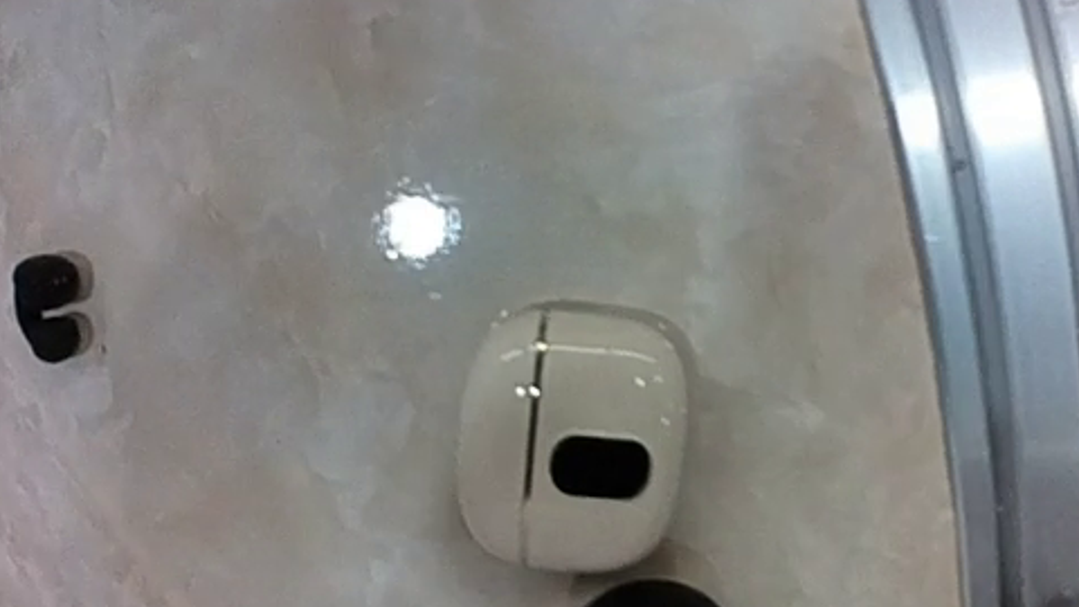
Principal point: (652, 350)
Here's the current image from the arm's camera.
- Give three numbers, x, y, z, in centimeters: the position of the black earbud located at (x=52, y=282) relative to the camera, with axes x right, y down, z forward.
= [-14.1, -1.6, 14.2]
